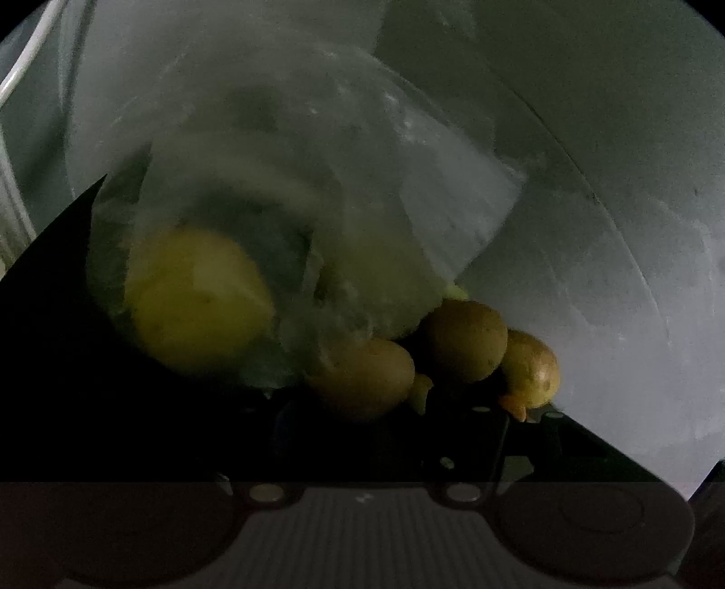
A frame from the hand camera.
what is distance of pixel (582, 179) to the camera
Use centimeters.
17.9 centimeters.
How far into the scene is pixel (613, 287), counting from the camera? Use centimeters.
23.0 centimeters.
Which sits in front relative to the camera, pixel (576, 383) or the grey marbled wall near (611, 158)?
The grey marbled wall near (611, 158).
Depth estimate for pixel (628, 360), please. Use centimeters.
26.6 centimeters.
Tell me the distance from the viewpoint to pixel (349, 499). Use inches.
2.3 inches.
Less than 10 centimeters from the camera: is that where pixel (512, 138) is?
No.
